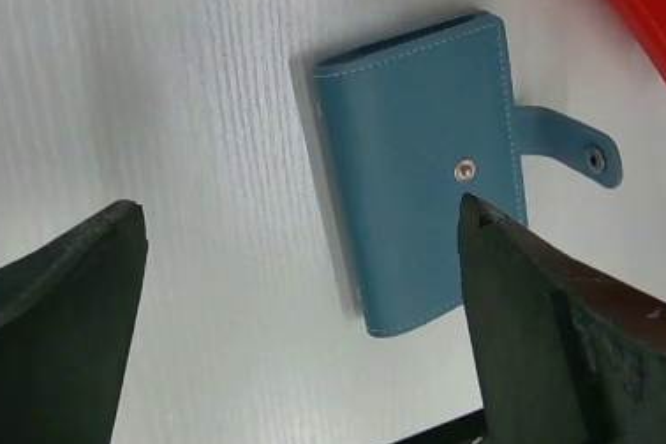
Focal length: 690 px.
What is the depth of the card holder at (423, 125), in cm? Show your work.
Real span ≈ 9.6 cm
Opposite edges: (339, 202), (590, 128)
Apparent span = √((590 - 339)² + (202 - 128)²) = 262 px
Depth = focal length × real span / apparent span = 690 × 9.6 / 262 = 25.3 cm
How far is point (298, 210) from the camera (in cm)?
24.5
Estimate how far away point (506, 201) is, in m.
0.262
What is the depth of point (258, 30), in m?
0.226
